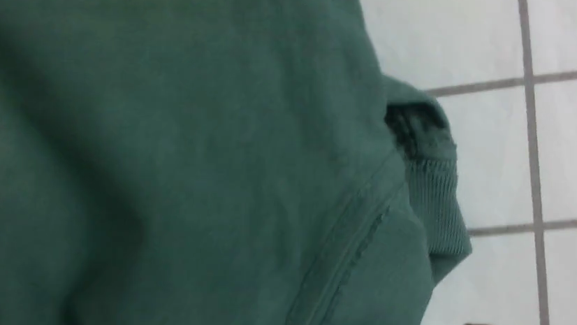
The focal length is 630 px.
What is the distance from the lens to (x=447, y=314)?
0.188 metres

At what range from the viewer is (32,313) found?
17.4 cm

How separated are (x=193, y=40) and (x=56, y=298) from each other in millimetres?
81

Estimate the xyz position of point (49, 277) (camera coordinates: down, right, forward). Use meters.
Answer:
(0.032, -0.066, 0.176)

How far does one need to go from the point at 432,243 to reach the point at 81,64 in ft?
0.359

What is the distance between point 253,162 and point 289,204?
0.015m

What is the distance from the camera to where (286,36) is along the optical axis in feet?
0.558

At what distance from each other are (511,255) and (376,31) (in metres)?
0.078

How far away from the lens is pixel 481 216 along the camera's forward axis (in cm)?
18.8

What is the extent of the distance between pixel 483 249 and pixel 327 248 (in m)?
0.051

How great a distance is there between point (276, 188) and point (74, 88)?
0.059 meters

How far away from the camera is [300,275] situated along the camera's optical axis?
0.559 ft

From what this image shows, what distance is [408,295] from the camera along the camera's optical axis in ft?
0.566

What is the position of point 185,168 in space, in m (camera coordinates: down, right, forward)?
(0.002, -0.027, 0.169)

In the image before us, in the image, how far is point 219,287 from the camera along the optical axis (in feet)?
0.557

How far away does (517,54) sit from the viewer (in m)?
0.186

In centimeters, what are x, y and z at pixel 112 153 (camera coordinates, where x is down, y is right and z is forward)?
(-0.2, -4.6, 16.9)

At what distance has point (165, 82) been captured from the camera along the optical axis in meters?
0.172
